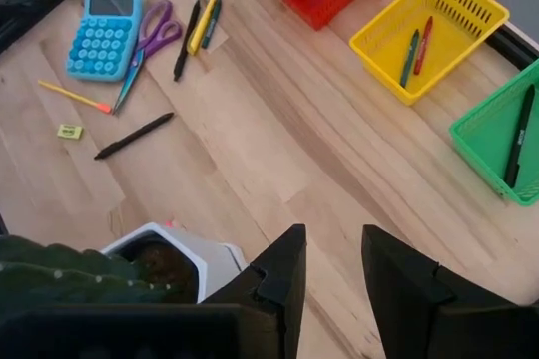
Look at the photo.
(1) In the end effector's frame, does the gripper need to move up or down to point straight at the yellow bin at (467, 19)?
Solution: up
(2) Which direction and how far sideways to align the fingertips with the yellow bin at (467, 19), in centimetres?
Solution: 19.6 centimetres to the right
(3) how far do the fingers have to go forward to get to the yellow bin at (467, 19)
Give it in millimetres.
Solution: 366 millimetres
